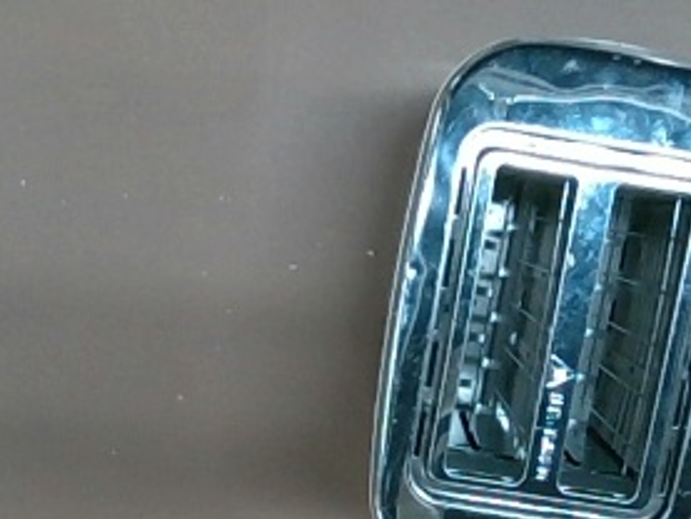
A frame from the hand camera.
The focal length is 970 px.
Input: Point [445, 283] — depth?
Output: around 16.6 in
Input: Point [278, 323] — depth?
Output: around 23.8 in
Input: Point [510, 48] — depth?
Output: around 16.4 in
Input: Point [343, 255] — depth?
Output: around 23.6 in
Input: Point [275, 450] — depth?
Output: around 23.9 in
